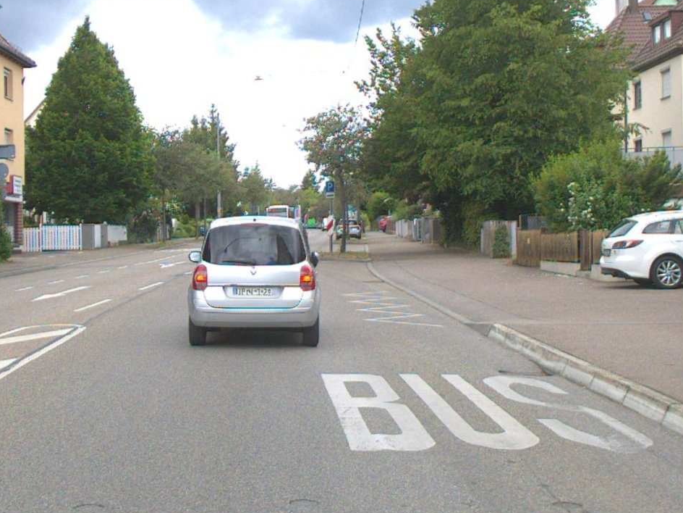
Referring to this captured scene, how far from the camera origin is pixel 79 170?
207 feet

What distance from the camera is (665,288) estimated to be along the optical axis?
2308 centimetres

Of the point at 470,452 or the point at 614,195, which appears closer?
the point at 470,452

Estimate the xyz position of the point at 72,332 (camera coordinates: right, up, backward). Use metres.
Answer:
(-3.80, -1.03, -16.39)

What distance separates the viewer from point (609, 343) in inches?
531

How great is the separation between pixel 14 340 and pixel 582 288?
41.3 ft

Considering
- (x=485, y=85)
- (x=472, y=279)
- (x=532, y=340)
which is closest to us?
(x=532, y=340)

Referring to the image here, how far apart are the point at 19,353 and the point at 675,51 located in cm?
4451

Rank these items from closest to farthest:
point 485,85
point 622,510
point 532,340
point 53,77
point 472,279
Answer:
1. point 622,510
2. point 532,340
3. point 472,279
4. point 485,85
5. point 53,77

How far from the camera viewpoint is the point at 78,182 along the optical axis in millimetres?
63558

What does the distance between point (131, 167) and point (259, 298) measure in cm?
5289

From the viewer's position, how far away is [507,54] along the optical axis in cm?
4329

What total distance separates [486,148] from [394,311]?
2075cm

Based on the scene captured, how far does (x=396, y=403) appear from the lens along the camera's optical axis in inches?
397

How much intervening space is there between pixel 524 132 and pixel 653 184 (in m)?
11.2

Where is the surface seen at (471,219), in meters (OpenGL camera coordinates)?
(4.70, 1.29, -42.77)

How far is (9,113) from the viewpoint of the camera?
54.9m

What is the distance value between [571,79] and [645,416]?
31.1 meters

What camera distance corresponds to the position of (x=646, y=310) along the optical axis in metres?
18.1

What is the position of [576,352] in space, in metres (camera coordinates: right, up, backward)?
(2.47, -0.96, -12.54)

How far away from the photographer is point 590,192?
95.1 feet

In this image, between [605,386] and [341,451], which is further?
[605,386]

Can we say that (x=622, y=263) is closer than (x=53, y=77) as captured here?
Yes
